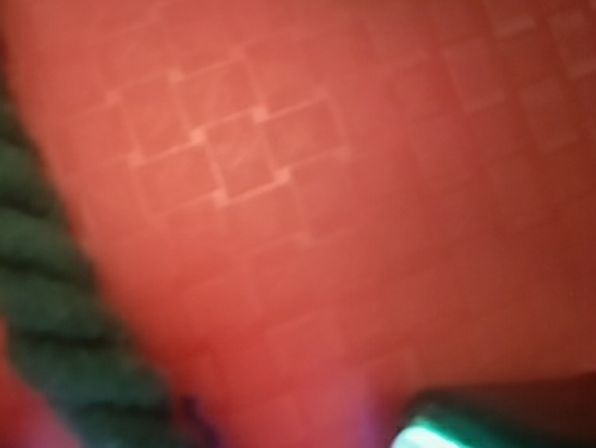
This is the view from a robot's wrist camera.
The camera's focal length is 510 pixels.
[request] What's the camera depth reading for the spot at column 533, row 128?
[reply] 7.7 cm
[request] Would you say the spot at column 377, row 13 lies more than 3.2 cm from where the camera is?
[reply] yep
[request] Quick sanity check: the spot at column 281, row 249 more than 3 cm out from the camera?
[reply] yep
[request] What's the camera's distance to the spot at column 187, row 303?
[reply] 6.2 cm
[request] Measure the spot at column 71, row 189 to the spot at column 144, row 312, straight line.
[reply] 1.8 cm
[request] For this image, determine the depth of the spot at column 144, row 312.
[reply] 6.1 cm
[request] i need the depth for the spot at column 473, row 280
[reply] 7.2 cm
